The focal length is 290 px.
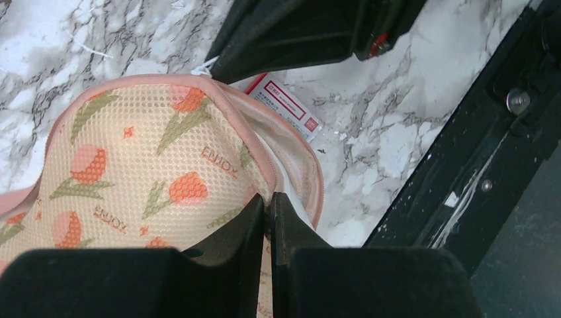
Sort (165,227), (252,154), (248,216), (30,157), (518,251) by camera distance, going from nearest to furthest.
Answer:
(248,216)
(252,154)
(165,227)
(30,157)
(518,251)

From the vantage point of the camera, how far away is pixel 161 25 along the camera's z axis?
0.807 feet

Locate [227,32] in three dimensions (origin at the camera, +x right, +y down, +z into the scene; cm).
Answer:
(-2.7, -6.4, 14.0)

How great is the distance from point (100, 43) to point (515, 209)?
17.60 inches

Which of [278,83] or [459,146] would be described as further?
[459,146]

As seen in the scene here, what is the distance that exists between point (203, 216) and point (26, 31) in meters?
0.222

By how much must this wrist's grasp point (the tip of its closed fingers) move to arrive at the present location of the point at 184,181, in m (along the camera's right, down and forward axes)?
(-0.046, -0.009, 0.005)

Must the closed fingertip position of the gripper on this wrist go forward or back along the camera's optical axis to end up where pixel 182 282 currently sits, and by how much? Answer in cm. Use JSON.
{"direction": "back", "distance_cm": 11.7}

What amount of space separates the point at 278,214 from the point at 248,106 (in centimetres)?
7.1

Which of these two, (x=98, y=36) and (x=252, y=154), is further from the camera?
(x=98, y=36)

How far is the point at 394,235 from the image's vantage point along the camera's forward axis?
295 millimetres

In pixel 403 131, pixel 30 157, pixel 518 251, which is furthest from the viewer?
pixel 518 251

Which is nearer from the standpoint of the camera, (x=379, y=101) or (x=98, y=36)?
(x=98, y=36)

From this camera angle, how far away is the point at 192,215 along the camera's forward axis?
15.7 centimetres

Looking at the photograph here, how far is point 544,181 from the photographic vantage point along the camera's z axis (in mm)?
323

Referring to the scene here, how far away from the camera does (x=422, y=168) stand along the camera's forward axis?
298 millimetres

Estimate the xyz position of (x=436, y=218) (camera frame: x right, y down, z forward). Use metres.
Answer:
(0.162, 0.060, 0.302)

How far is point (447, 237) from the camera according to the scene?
0.996 feet

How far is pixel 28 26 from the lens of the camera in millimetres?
228

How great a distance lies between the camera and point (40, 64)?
0.755ft

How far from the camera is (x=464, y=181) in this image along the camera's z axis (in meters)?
0.307

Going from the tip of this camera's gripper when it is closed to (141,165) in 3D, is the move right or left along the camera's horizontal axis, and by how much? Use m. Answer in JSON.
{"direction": "left", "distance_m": 0.070}

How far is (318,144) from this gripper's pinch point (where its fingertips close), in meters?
0.138

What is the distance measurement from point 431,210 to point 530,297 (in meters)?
0.166

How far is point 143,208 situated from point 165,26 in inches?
6.69

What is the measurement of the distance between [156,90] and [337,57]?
9.9 centimetres

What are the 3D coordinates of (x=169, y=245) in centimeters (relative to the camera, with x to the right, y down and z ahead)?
(-6.4, 4.6, 16.0)
